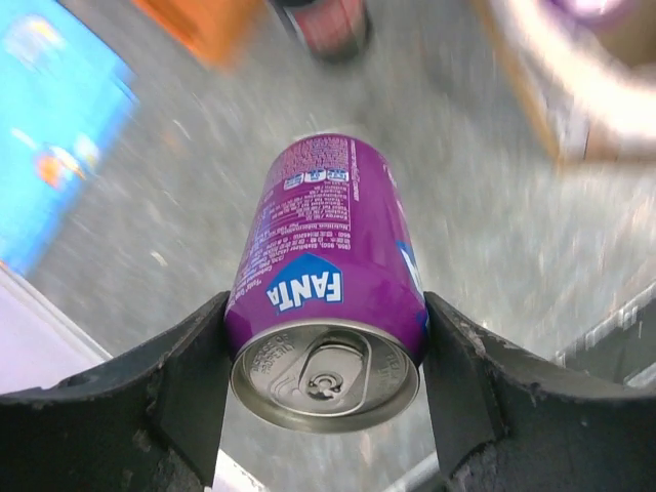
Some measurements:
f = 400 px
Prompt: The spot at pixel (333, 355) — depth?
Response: 11.0 cm.

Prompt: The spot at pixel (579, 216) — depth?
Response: 35.8 cm.

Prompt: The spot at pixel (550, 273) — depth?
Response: 37.4 cm.

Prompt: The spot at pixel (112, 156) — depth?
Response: 42.2 cm.

